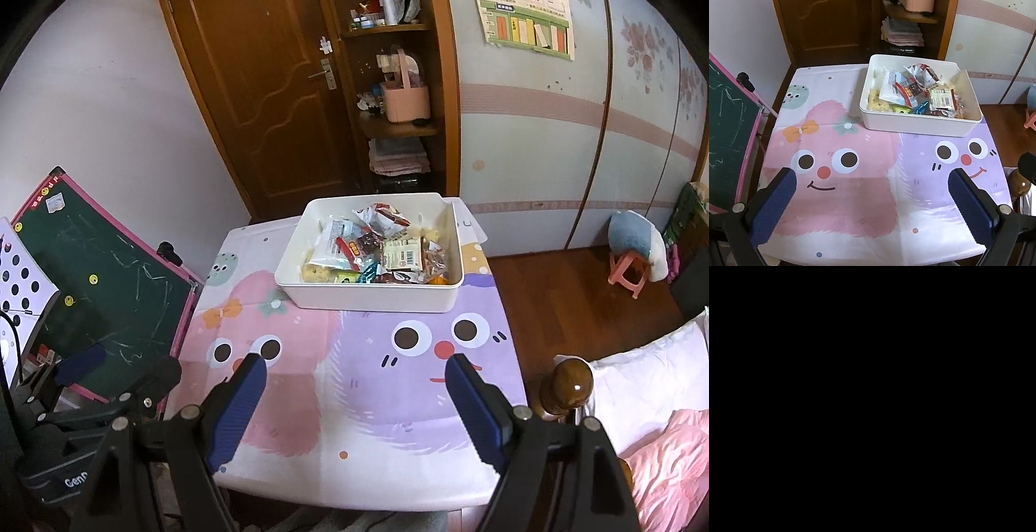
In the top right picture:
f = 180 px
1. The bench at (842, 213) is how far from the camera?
37.2 centimetres
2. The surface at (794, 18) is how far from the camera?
127.2 centimetres
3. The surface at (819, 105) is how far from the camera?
54.6 centimetres
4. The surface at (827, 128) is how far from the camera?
49.8 centimetres
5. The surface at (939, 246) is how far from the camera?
32.2 centimetres
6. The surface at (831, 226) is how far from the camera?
35.5 centimetres
